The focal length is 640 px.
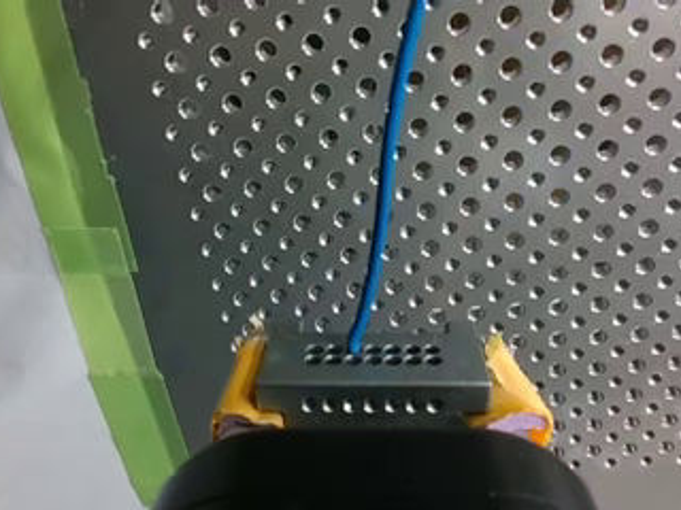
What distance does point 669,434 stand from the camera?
35.2 centimetres

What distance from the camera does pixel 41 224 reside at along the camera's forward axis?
12.79 inches

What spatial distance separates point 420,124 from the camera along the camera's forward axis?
0.285 m

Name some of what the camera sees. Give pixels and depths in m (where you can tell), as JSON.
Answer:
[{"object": "perforated metal bench", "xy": [628, 213], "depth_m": 0.294}, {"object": "thin blue cable", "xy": [381, 213]}, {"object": "black rectangular connector block", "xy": [375, 381], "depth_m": 0.110}]

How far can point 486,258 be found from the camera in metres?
0.310

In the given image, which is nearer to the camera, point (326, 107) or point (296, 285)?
point (326, 107)

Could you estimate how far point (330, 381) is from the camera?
11.1 centimetres

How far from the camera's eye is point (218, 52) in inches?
10.87

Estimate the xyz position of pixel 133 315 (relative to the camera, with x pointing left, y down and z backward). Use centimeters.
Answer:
(11.1, 3.3, -34.7)

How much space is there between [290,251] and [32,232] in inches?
5.16

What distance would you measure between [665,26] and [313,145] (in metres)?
0.151

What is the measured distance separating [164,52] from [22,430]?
0.262m

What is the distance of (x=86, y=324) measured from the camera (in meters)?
0.353

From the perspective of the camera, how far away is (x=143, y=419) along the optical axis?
38.4 centimetres

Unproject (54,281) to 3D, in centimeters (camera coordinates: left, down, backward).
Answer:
(15.0, 1.4, -34.3)

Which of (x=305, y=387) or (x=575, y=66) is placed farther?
(x=575, y=66)

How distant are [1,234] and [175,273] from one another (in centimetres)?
9.0

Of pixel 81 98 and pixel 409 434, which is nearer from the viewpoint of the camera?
pixel 409 434
